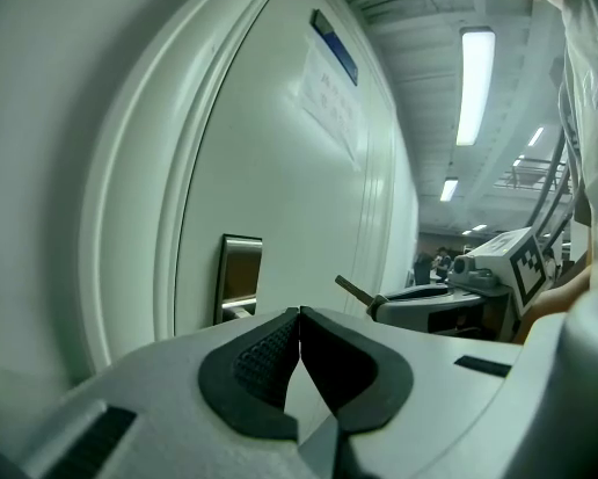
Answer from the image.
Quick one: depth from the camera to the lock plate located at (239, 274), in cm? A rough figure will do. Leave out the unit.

26

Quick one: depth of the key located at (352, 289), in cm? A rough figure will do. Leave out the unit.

18

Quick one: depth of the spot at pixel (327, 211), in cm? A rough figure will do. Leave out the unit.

44

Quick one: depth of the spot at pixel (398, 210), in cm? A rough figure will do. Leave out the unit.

125

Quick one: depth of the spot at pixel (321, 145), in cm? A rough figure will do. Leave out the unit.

38

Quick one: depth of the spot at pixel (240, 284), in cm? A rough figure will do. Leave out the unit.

26

